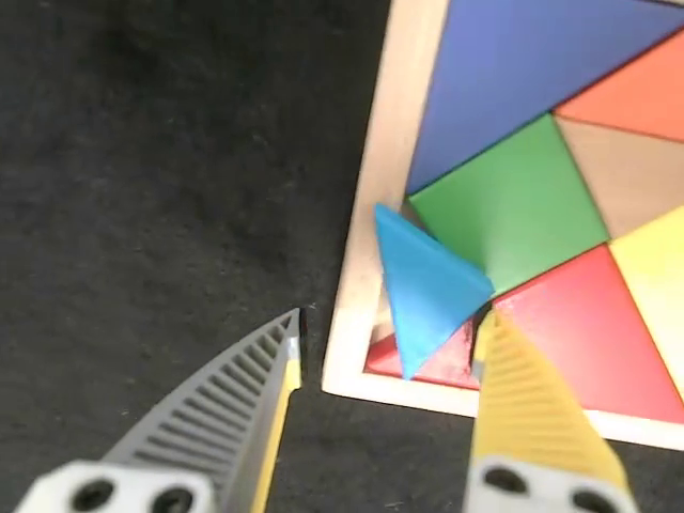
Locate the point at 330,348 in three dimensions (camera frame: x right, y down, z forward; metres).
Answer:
(0.000, 0.028, 0.136)

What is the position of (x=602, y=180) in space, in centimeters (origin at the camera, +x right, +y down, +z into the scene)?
(6.4, -1.7, 11.5)

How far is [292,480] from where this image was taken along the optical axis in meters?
0.17

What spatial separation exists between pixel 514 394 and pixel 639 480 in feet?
0.34

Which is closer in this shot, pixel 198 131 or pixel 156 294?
pixel 198 131

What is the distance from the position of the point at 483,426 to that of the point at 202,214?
0.271ft

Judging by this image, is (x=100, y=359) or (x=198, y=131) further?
(x=100, y=359)

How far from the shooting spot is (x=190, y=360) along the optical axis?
0.480 feet

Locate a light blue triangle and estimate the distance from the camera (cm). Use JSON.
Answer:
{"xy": [428, 282], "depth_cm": 11.7}

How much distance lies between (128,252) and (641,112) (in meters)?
0.13

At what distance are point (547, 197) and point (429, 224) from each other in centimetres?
2.8

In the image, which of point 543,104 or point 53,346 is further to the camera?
point 53,346

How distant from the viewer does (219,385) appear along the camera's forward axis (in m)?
0.10

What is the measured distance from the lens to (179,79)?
0.11 metres

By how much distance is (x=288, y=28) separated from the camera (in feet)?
0.35

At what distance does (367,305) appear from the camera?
0.432ft

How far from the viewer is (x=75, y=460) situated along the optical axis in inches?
6.59

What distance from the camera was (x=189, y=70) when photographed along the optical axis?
111 millimetres
